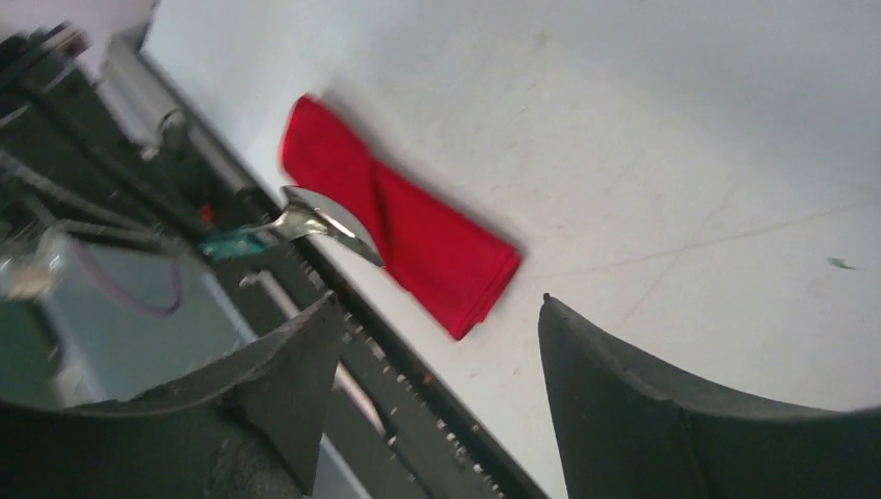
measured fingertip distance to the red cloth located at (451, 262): 21 cm.
